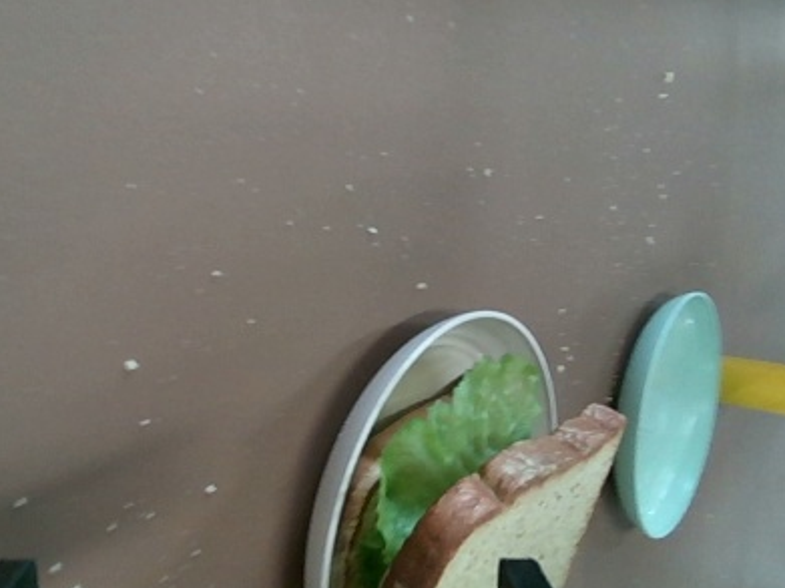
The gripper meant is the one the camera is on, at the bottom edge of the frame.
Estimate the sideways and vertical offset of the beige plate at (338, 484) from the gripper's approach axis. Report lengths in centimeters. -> right: 1.7 cm and down: 2.7 cm
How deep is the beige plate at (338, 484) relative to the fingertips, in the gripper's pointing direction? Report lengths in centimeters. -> approx. 13.1 cm
